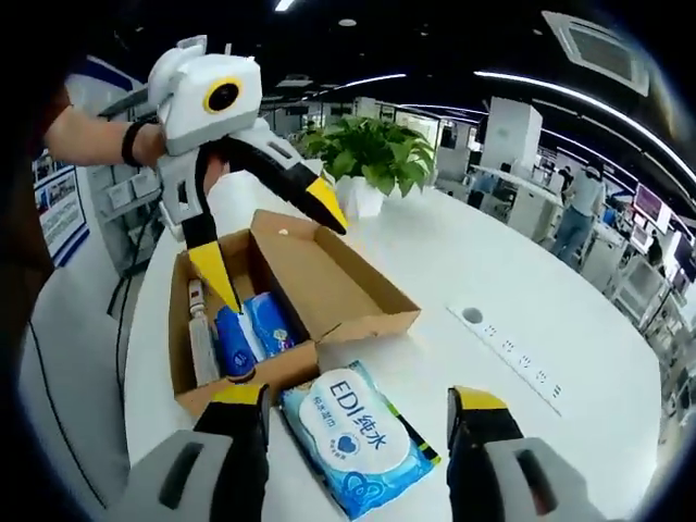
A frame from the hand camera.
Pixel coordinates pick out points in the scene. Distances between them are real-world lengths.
* **straight-line distance point (397, 207) to point (461, 395):** 75.2 cm
* **distance between point (314, 100) and point (357, 256):** 647.2 cm
* **range to point (534, 196):** 204.1 cm
* **point (461, 395) z-depth:** 8.9 cm
* **shallower of point (357, 256) and point (314, 100):** point (357, 256)
* **camera-nearest of point (374, 252) and point (397, 207):** point (374, 252)
